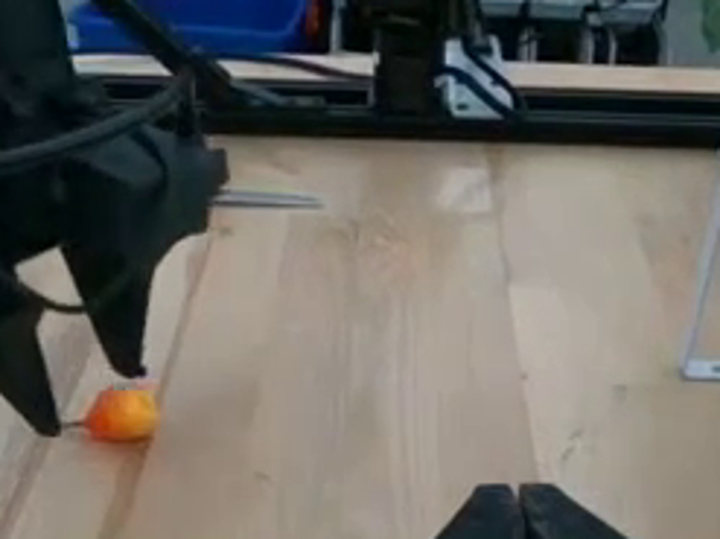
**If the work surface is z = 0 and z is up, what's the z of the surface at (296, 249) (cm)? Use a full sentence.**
Measured up from the work surface, the surface at (296, 249) is at 0.0 centimeters.

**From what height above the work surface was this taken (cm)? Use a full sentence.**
The lens's height over the work surface is 31.0 centimeters.

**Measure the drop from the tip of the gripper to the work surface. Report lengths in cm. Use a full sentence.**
The tool tip's height over the work surface is 23.0 centimeters.

